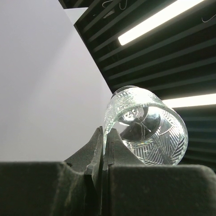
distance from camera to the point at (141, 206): 29 mm
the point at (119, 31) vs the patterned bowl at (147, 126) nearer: the patterned bowl at (147, 126)
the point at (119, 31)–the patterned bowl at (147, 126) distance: 2045 mm
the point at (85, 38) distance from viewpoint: 2392 mm
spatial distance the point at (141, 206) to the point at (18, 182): 22 mm
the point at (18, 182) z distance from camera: 32 mm
